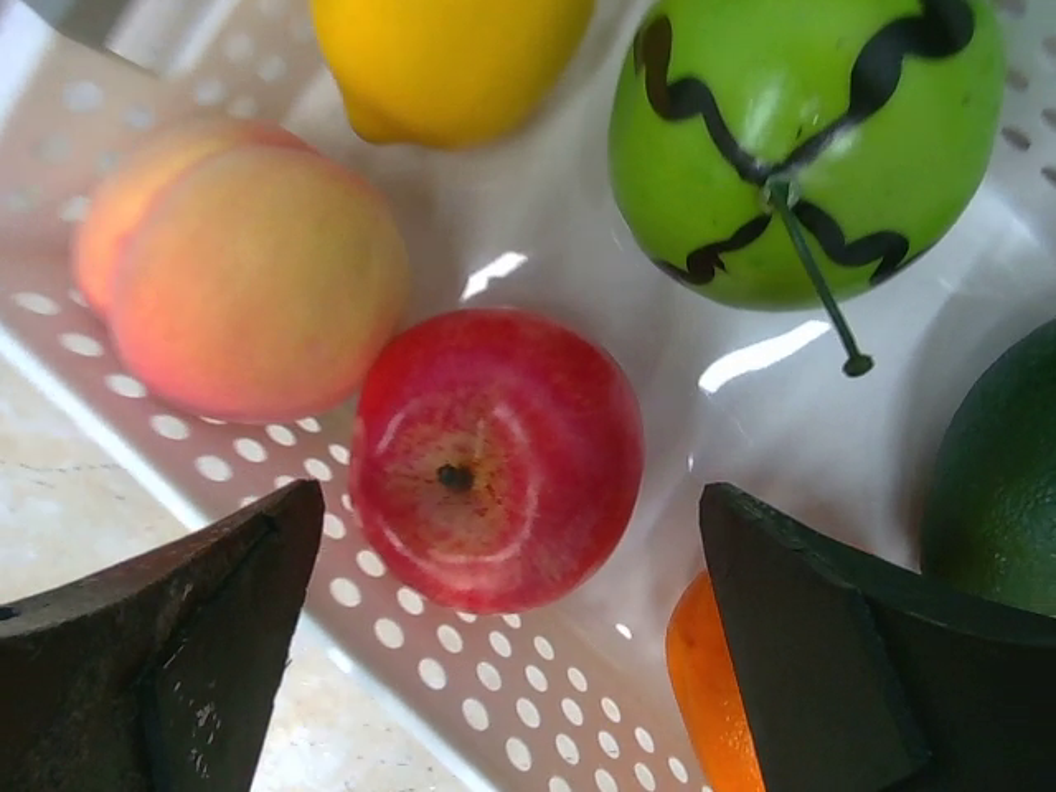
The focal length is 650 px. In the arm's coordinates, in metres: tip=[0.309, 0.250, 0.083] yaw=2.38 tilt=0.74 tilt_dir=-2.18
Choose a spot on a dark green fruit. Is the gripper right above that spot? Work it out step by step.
Dark green fruit: pixel (987, 532)
Going straight down, the gripper lands at: (511, 489)
Error right in the picture ≈ 0.118 m
Error up in the picture ≈ -0.013 m
Picture right, in the arm's axes = (cos(yaw), sin(yaw)) = (cos(2.38), sin(2.38)) = (-0.724, 0.690)
Picture up, in the arm's axes = (-sin(yaw), cos(yaw)) = (-0.690, -0.724)
Move = error right × picture right + error up × picture up = 0.118 × (-0.724, 0.690) + (-0.013) × (-0.690, -0.724) = (-0.076, 0.091) m
Goal = tip + move = (0.309, 0.250) + (-0.076, 0.091) = (0.233, 0.341) m
Length of the move = √((-0.076)² + 0.091²) = 0.119 m
Lined up (within 0.02 m)? 0.119 ≥ 0.02, so no
